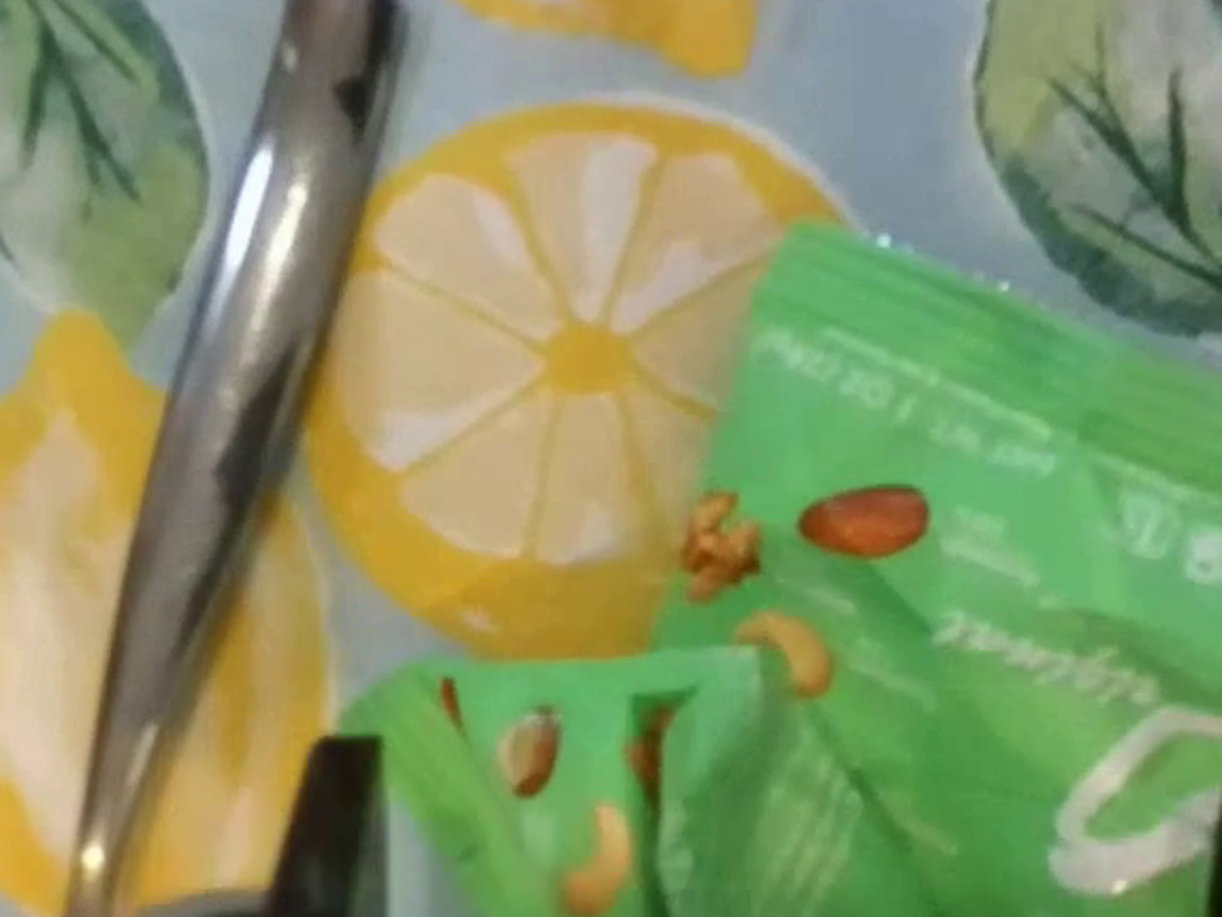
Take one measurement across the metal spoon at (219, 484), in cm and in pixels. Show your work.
Real size: about 1.6 cm
Opposite edges: (149, 464), (270, 500)
Apparent size = sqrt((270 - 149)^2 + (500 - 464)^2) = 126 px
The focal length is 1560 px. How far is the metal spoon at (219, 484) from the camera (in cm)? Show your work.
Depth = focal length * real size / apparent size = 1560 * 1.6 / 126 = 19.8 cm
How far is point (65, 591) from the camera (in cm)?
21.4
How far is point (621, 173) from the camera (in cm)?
19.8
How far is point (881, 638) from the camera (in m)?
0.18
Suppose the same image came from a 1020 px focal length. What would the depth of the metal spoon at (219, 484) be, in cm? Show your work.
Depth = focal length * real size / apparent size = 1020 * 1.6 / 126 = 13.0 cm
